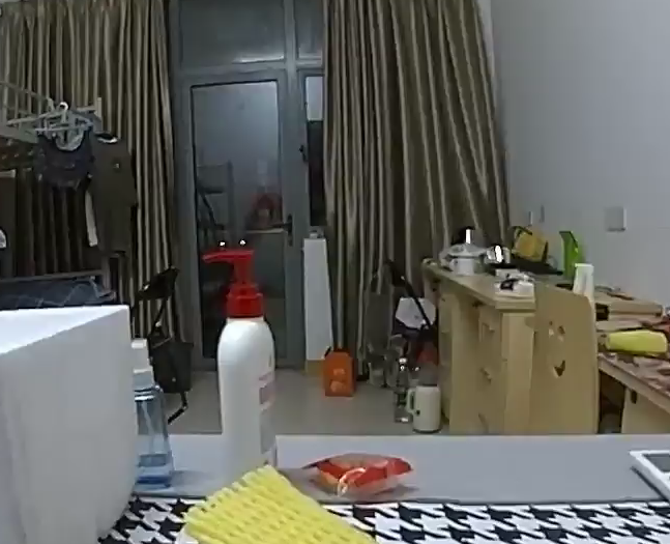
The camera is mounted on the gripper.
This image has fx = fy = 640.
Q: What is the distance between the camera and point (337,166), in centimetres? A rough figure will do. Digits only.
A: 391
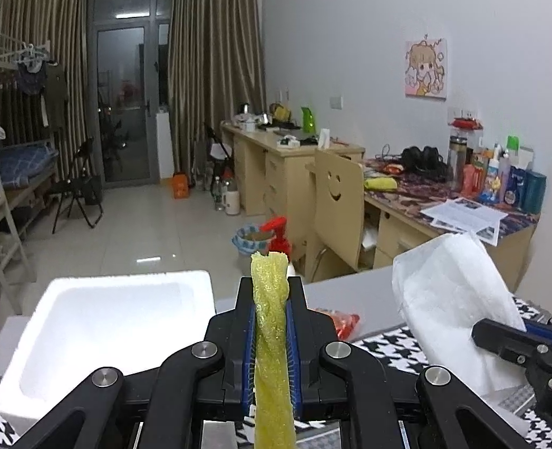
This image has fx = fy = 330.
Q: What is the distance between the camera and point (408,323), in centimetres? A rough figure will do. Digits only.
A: 19
